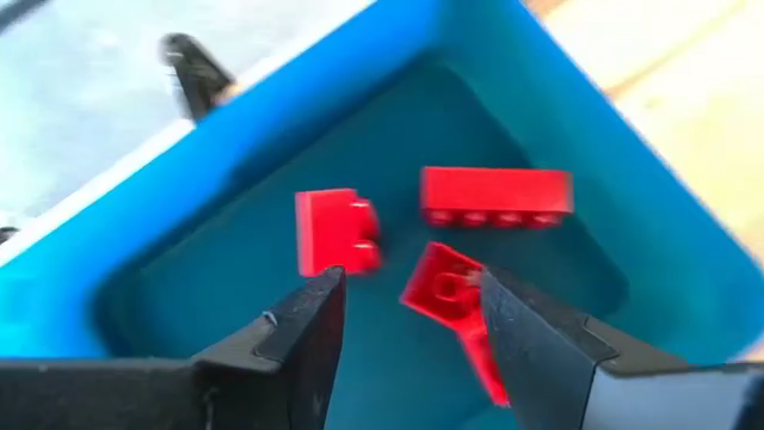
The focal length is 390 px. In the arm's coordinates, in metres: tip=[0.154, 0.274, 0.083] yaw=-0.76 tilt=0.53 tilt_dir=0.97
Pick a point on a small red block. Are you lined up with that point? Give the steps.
Small red block: pixel (444, 293)
Where the gripper would land: (421, 287)
Offset right in the image ≈ 0.011 m
Offset up in the image ≈ -0.002 m
Image right, in the arm's axes = (cos(yaw), sin(yaw)) = (cos(-0.76), sin(-0.76)) = (0.725, -0.689)
Image up, in the arm's axes = (-sin(yaw), cos(yaw)) = (0.689, 0.725)
Move = offset right × image right + offset up × image up = 0.011 × (0.725, -0.689) + (-0.002) × (0.689, 0.725) = (0.007, -0.009) m
Target = tip + move = (0.154, 0.274) + (0.007, -0.009) = (0.161, 0.265) m
Length of the move = √(0.007² + (-0.009)²) = 0.011 m
Lined up (within 0.02 m)? 0.011 < 0.02, so yes
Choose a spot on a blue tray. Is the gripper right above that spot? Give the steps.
Blue tray: pixel (669, 240)
Where the gripper would land: (421, 287)
Offset right in the image ≈ 0.102 m
Offset up in the image ≈ 0.019 m
Image right, in the arm's axes = (cos(yaw), sin(yaw)) = (cos(-0.76), sin(-0.76)) = (0.725, -0.689)
Image up, in the arm's axes = (-sin(yaw), cos(yaw)) = (0.689, 0.725)
Move = offset right × image right + offset up × image up = 0.102 × (0.725, -0.689) + 0.019 × (0.689, 0.725) = (0.087, -0.057) m
Target = tip + move = (0.154, 0.274) + (0.087, -0.057) = (0.241, 0.217) m
Length of the move = √(0.087² + (-0.057)²) = 0.104 m
Lined up (within 0.02 m)? 0.104 ≥ 0.02, so no
